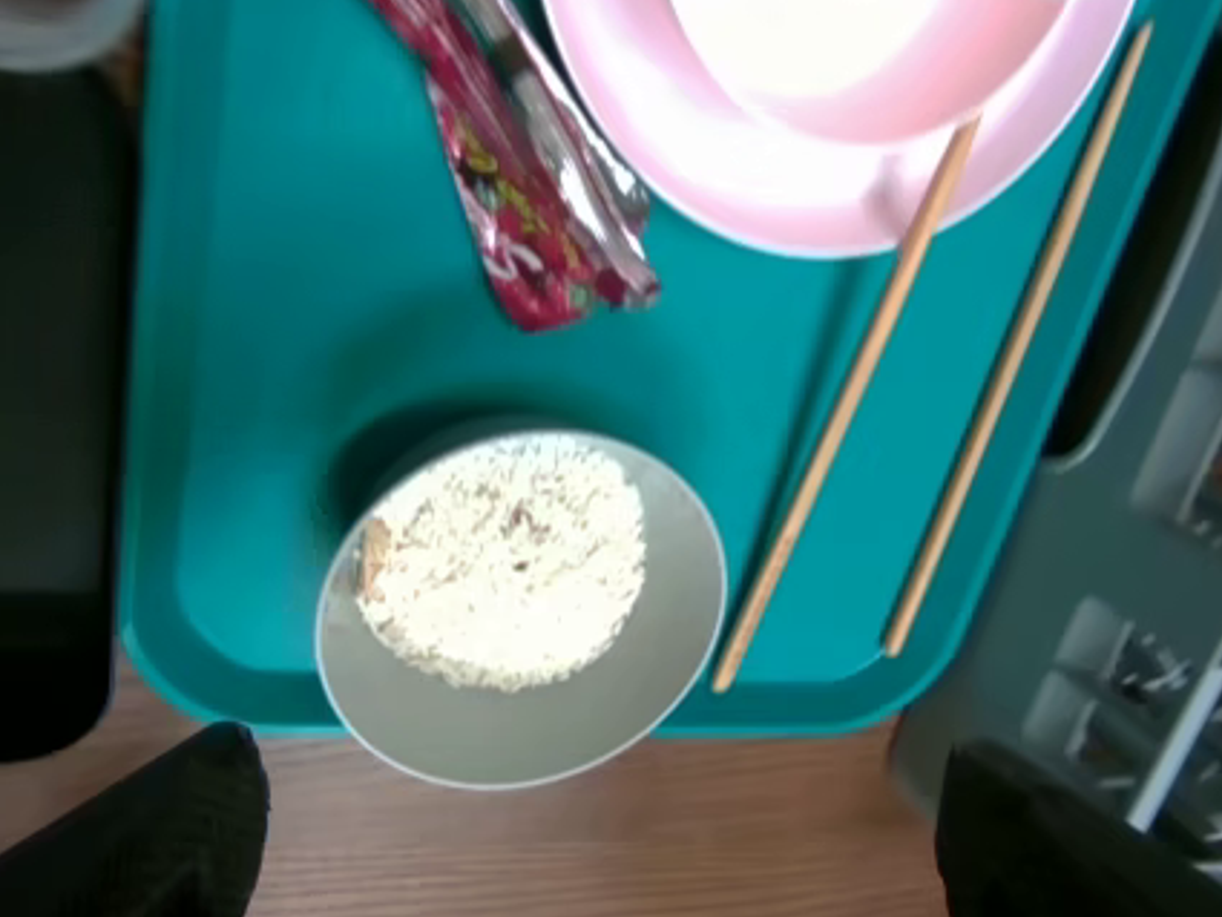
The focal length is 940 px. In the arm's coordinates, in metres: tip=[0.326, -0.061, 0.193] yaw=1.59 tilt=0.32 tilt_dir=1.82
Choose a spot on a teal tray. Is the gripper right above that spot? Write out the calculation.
Teal tray: at (326, 340)
Going straight down, the gripper lands at: (397, 312)
Gap right in the image ≈ -0.021 m
Gap up in the image ≈ -0.008 m
Image right, in the arm's axes = (cos(yaw), sin(yaw)) = (cos(1.59), sin(1.59)) = (-0.019, 1.000)
Image up, in the arm's axes = (-sin(yaw), cos(yaw)) = (-1.000, -0.019)
Move = gap right · image right + gap up · image up = -0.021 · (-0.019, 1.000) + (-0.008) · (-1.000, -0.019) = (0.008, -0.021) m
Target = tip + move = (0.326, -0.061) + (0.008, -0.021) = (0.334, -0.082) m
Distance to move = √(0.008² + (-0.021)²) = 0.022 m
Lined up (within 0.02 m)? 0.022 ≥ 0.02, so no
